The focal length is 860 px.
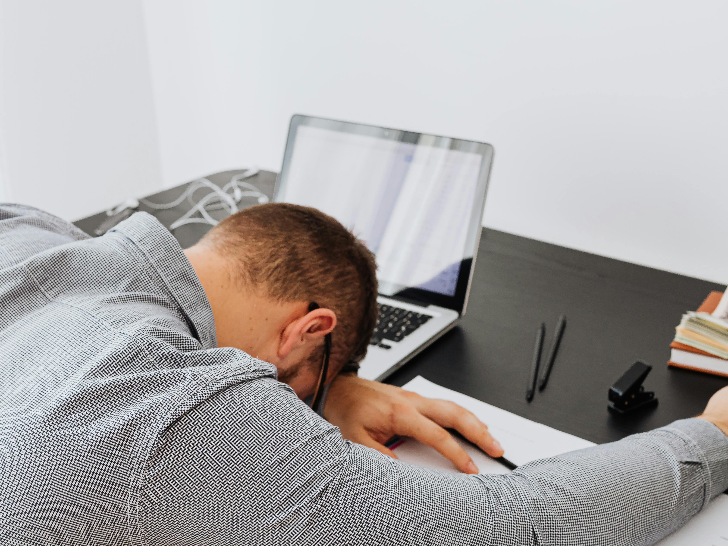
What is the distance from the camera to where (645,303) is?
1.38 metres

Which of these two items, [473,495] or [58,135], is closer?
[473,495]

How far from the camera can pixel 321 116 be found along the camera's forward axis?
6.21ft

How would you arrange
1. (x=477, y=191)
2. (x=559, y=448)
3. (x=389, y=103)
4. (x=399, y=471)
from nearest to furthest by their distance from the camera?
(x=399, y=471)
(x=559, y=448)
(x=477, y=191)
(x=389, y=103)

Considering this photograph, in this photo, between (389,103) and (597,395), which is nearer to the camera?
(597,395)

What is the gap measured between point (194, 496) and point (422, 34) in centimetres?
127

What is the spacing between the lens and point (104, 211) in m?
1.77

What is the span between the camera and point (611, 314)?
1.35 metres

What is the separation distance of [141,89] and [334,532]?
1.93m

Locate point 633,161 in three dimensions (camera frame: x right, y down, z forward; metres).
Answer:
(0.48, -0.20, 1.53)

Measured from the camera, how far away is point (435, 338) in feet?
4.28

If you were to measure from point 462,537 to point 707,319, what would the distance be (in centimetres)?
61

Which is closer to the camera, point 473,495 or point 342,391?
point 473,495

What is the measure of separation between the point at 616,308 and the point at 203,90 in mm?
1317

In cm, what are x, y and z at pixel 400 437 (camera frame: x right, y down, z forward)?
(4, 20, 104)

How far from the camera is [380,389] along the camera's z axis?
1068mm

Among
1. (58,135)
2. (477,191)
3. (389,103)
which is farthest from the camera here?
(58,135)

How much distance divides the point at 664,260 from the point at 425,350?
1.78 ft

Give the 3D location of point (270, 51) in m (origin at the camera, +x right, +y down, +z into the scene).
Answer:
(-0.22, -0.52, 2.03)

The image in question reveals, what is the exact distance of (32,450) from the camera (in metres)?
0.69

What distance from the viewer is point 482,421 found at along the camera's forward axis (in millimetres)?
1075

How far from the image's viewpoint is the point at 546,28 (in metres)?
1.56

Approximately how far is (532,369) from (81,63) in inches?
62.7
